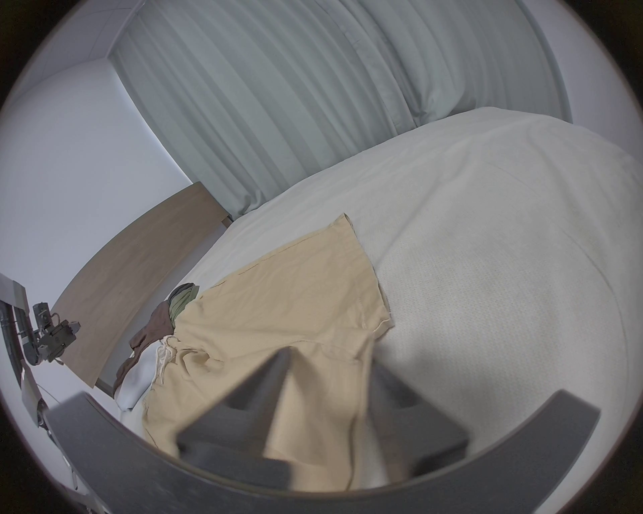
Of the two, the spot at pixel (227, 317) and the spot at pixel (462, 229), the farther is the spot at pixel (227, 317).
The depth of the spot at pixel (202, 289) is 49.9cm.
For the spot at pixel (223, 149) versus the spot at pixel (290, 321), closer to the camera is the spot at pixel (290, 321).
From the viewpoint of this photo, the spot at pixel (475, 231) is 13.8cm away.
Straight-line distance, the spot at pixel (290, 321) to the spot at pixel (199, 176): 147.8cm.
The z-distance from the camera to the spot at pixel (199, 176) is 110.2cm.
